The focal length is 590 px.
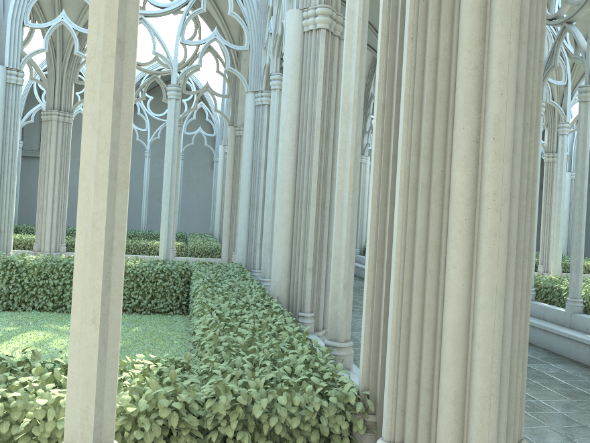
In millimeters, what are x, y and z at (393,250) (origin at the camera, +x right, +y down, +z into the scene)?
(462, 137, 2791)

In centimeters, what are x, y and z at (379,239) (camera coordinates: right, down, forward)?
(44, 10, 314)

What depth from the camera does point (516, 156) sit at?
2634 mm

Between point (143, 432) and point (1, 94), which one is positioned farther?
point (1, 94)

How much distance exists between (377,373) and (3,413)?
72.3 inches

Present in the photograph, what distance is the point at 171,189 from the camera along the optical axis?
10.8 meters

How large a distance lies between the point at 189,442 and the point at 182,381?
58cm

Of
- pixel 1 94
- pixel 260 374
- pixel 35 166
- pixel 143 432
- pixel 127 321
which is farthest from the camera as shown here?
pixel 35 166

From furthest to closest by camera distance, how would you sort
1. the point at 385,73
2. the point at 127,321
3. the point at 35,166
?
1. the point at 35,166
2. the point at 127,321
3. the point at 385,73

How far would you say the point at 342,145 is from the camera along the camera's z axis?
494 cm

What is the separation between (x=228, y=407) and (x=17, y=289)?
24.7 ft

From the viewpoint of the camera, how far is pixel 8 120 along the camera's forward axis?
1025 centimetres

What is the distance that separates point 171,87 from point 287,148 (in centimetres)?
506

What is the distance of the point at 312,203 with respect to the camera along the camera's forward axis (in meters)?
6.29

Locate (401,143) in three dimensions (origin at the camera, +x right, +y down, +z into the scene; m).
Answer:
(0.50, -0.36, 2.76)

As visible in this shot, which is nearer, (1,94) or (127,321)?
(127,321)

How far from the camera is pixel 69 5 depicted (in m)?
14.2

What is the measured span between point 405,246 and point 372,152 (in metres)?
0.67

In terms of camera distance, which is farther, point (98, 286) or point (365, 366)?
point (365, 366)

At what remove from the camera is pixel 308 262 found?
248 inches

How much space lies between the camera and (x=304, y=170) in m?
6.36

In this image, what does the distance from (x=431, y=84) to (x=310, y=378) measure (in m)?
1.90

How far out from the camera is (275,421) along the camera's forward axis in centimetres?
300
